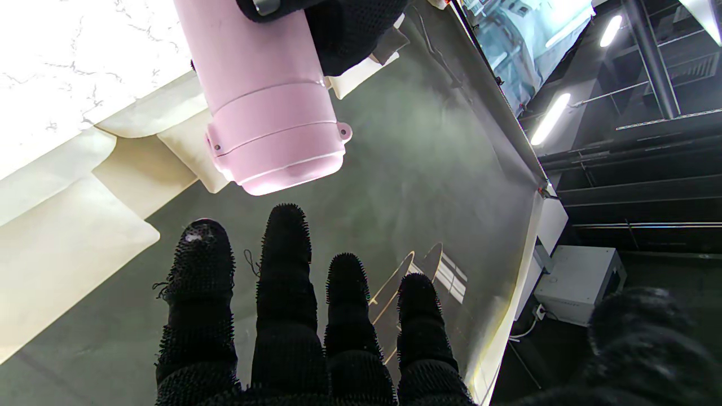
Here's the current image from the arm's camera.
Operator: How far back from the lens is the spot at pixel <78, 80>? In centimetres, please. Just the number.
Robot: 29.9
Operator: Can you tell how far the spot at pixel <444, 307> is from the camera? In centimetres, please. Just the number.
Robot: 86.9
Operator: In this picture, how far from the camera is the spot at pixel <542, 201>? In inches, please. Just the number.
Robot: 55.0
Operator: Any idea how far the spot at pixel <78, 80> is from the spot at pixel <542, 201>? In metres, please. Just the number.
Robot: 1.579
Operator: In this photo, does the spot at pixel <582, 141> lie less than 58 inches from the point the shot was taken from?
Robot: no
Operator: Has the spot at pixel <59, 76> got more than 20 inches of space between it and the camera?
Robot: no
